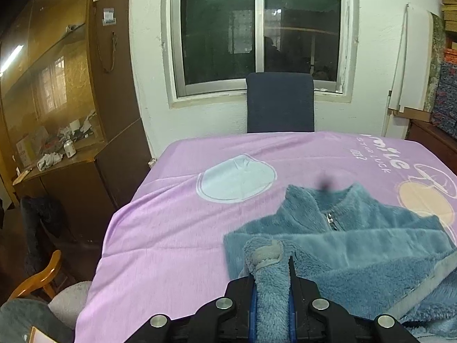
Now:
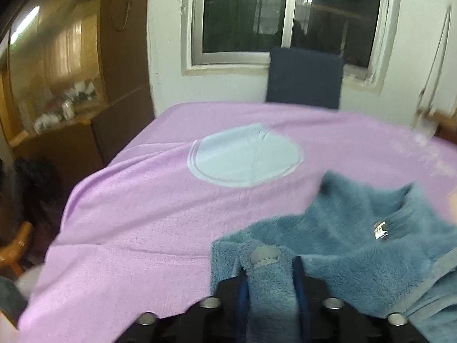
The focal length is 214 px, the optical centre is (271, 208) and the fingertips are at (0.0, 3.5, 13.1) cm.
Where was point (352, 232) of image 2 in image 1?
[306, 220]
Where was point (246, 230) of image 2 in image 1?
[242, 227]
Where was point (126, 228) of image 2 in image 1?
[164, 236]
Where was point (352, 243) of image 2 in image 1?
[307, 228]
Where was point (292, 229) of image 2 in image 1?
[269, 223]
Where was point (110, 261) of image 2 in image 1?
[157, 257]
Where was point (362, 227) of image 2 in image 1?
[311, 217]
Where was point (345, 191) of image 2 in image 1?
[299, 196]
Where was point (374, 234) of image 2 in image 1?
[324, 221]
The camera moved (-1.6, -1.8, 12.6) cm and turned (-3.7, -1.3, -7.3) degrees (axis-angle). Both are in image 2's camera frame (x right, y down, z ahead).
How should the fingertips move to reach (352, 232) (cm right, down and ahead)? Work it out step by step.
Match in image 1: (306, 220)
Lens distortion: too large to triangulate
Depth by eye ≈ 18.3 cm
Right of the camera ≈ 7.3 cm
Down from the camera ≈ 2.2 cm
From the fingertips = (right, down, depth) - fingertips = (7.3, 2.2, 18.3) - (0.0, 3.5, 13.1) = (7.3, -1.3, 5.2) cm
If I closed now, would that point be between the fingertips? no
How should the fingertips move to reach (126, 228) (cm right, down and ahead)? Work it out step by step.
Match in image 1: (164, 236)
Lens distortion: too large to triangulate
Depth by eye ≈ 18.4 cm
Right of the camera ≈ -15.1 cm
Down from the camera ≈ 2.1 cm
From the fingertips = (right, down, depth) - fingertips = (-15.1, 2.1, 18.4) - (0.0, 3.5, 13.1) = (-15.1, -1.4, 5.3) cm
If I closed now, would that point be between the fingertips? no
